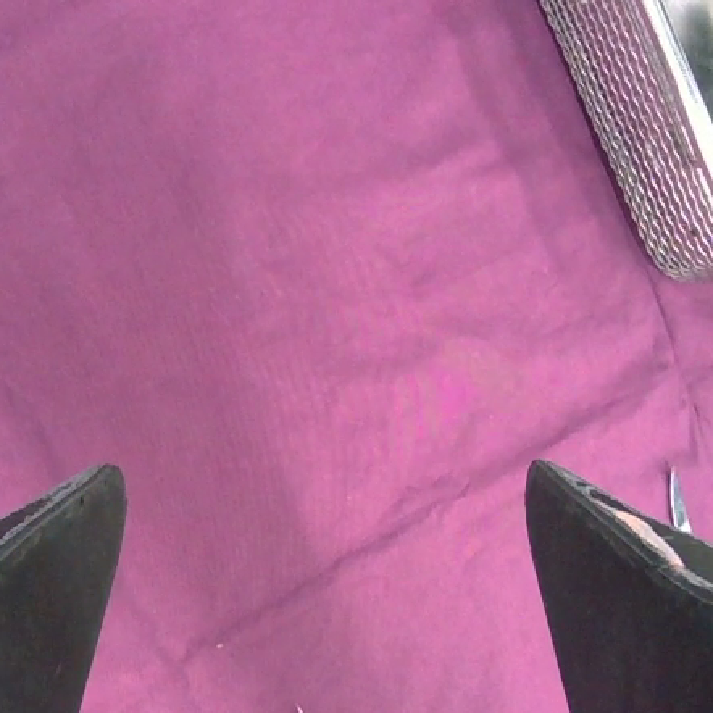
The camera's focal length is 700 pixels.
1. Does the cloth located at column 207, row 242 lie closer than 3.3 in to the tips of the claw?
No
